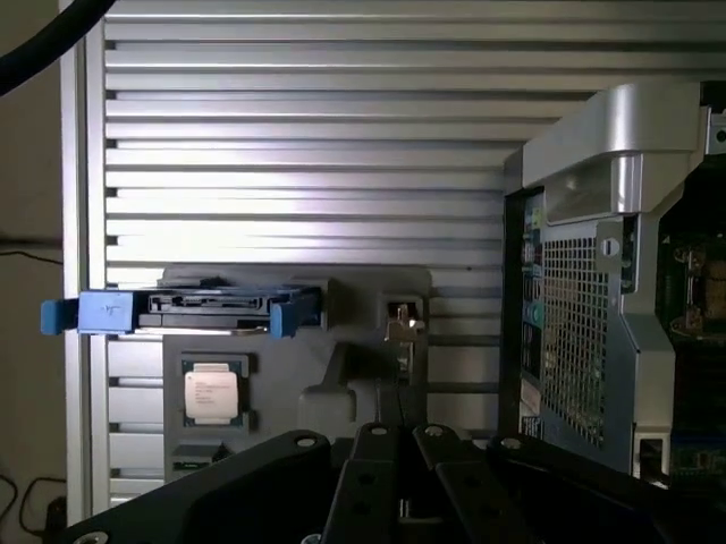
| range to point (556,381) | 28 cm |
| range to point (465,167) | 36 cm |
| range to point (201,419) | 35 cm |
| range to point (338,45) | 36 cm |
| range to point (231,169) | 37 cm |
